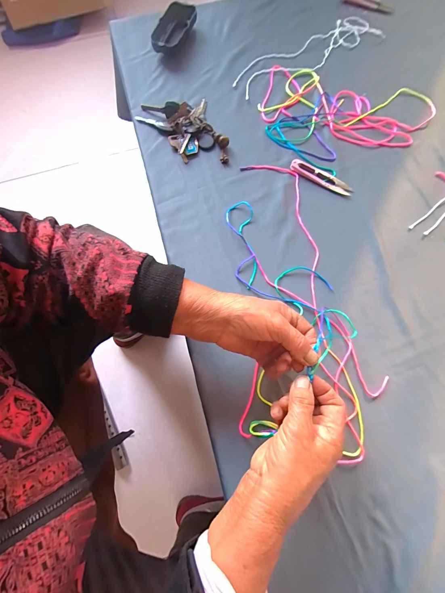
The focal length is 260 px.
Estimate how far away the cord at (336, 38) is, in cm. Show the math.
Endpoints: (233, 88), (369, 24)
Actual size ≈ 27.2 cm
Size in pixels = √((369 − 233)² + (88 − 24)²) = 150 px
Distance = focal length × actual size ÷ size in pixels = 260 × 27.2 ÷ 150 = 47.1 cm
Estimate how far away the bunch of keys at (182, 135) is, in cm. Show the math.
Endpoints: (141, 105), (228, 162)
Actual size ≈ 16.9 cm
Size in pixels = √((228 − 141)² + (162 − 105)²) = 104 px
Distance = focal length × actual size ÷ size in pixels = 260 × 16.9 ÷ 104 = 42.2 cm
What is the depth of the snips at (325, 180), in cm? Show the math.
Endpoints: (291, 163), (352, 193)
Actual size ≈ 10.5 cm
Size in pixels = √((352 − 291)² + (193 − 163)²) = 68 px
Distance = focal length × actual size ÷ size in pixels = 260 × 10.5 ÷ 68 = 40.1 cm
